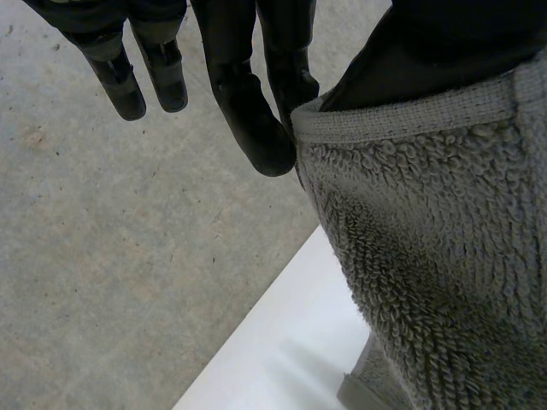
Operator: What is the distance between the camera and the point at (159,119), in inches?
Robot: That's 21.0 inches.
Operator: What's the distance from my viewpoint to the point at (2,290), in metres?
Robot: Estimated at 0.443 metres.
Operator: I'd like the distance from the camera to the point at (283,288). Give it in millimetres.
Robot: It's about 509 millimetres away.
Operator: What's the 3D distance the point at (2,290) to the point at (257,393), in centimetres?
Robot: It's about 36.7 centimetres.
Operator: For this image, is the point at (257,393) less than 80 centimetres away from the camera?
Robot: Yes
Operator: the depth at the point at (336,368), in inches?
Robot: Roughly 10.9 inches.
